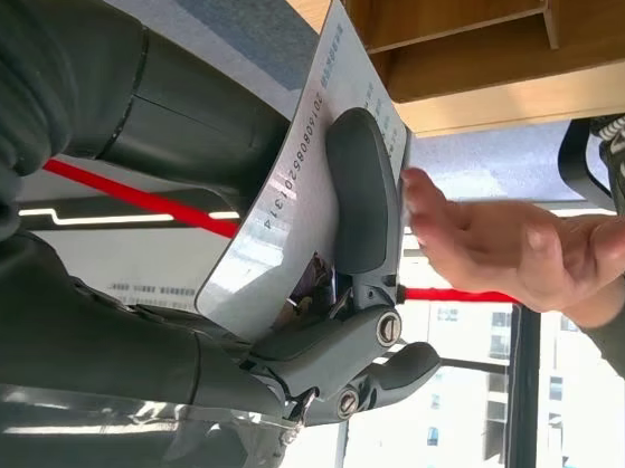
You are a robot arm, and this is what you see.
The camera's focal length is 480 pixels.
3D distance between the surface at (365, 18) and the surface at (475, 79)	7 cm
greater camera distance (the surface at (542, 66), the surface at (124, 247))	The surface at (124, 247)
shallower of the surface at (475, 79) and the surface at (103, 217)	The surface at (475, 79)
